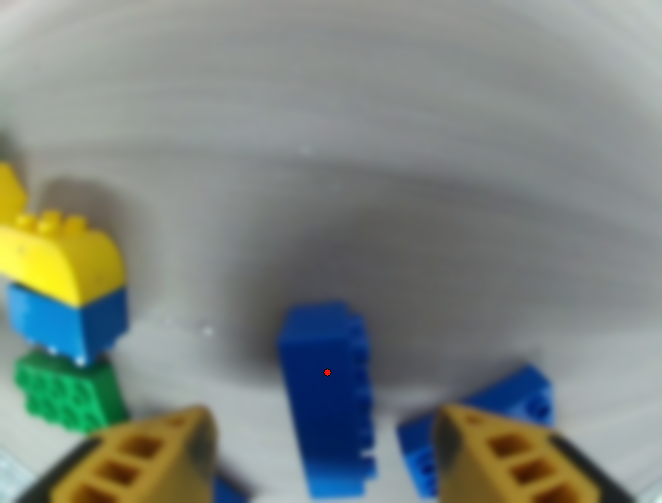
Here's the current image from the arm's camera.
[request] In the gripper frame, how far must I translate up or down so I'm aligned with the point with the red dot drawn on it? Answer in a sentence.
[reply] In the gripper's frame, the point with the red dot drawn on it sits relative to its pointing line, up or down, at 1.8 cm up.
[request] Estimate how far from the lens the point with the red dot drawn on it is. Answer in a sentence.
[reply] The camera is separated from the point with the red dot drawn on it by 8.6 cm.
